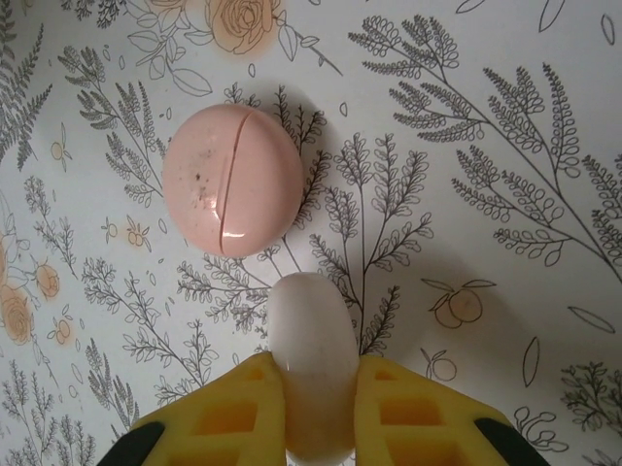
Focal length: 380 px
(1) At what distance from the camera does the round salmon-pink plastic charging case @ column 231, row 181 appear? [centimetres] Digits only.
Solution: 11.2
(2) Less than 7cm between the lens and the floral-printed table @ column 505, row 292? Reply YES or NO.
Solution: NO
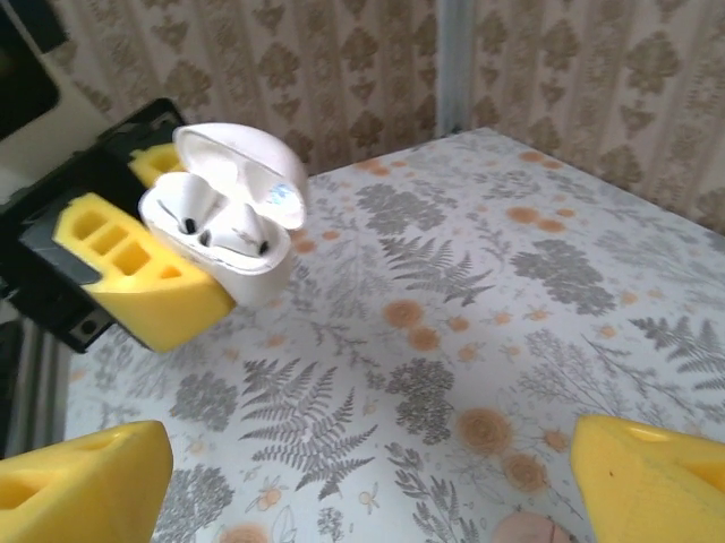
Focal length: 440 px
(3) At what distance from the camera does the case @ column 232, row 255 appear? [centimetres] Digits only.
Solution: 12.0
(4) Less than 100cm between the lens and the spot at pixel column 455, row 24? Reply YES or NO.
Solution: YES
